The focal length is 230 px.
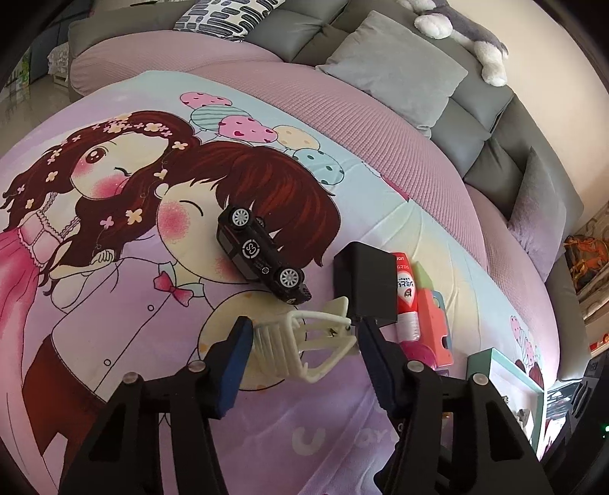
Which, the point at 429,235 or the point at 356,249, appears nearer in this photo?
the point at 356,249

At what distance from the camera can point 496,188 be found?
63.9cm

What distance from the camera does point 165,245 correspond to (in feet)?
0.428

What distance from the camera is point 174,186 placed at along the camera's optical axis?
146mm

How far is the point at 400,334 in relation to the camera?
163 millimetres

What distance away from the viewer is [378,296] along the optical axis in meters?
0.145

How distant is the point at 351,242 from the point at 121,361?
0.161 metres

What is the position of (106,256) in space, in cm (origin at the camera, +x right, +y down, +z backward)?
(-12.3, -0.4, -10.8)

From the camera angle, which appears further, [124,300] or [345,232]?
[345,232]

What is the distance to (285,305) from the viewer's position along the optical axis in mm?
147

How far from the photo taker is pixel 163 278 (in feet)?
0.399

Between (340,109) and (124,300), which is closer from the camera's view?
(124,300)

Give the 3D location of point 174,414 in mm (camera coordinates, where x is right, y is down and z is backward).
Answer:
(-38, 45, -51)

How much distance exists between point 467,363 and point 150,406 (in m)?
0.269

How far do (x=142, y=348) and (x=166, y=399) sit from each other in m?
0.054

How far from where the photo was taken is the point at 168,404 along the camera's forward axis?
6.1 cm

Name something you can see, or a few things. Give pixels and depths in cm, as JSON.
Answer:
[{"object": "cartoon-print blanket", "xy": [133, 305], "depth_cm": 10.6}]

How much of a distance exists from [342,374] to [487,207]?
812 mm
